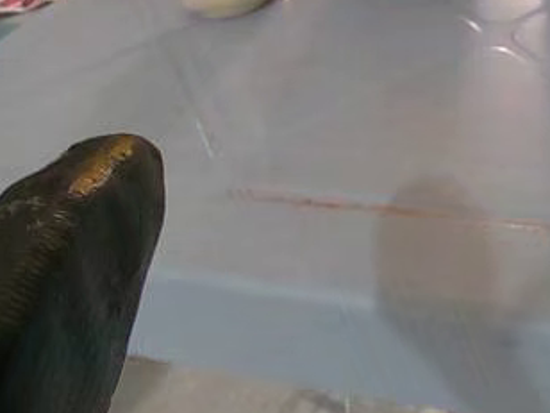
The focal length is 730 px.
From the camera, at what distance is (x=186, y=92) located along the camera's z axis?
269mm

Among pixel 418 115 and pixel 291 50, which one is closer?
pixel 418 115

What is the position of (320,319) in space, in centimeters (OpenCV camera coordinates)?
(1.1, 2.7, 17.7)

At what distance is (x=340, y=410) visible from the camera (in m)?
1.00

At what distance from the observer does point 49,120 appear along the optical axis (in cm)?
27.6

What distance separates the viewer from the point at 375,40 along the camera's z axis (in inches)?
10.58

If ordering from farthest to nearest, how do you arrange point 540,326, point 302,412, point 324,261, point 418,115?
point 302,412 > point 418,115 > point 324,261 > point 540,326

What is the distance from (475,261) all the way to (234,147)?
92mm

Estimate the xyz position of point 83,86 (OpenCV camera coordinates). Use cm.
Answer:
(-7.6, -4.8, 29.1)

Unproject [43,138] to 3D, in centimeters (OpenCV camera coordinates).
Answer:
(-8.2, -2.5, 26.6)

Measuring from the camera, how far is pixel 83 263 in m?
0.07

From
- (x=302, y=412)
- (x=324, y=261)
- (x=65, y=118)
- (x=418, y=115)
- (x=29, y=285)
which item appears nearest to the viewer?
(x=29, y=285)

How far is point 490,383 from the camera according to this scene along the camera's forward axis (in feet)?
0.53

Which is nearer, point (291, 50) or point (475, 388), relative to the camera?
point (475, 388)

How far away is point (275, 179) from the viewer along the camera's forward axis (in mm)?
214

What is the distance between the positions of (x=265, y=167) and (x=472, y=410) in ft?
0.30

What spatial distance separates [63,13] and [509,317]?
283 millimetres

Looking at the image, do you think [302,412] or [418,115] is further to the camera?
[302,412]

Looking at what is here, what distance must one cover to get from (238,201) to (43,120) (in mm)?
105

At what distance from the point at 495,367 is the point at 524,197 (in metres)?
0.05

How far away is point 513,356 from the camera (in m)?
0.16

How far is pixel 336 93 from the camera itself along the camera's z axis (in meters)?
0.24

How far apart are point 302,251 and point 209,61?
12.2 cm
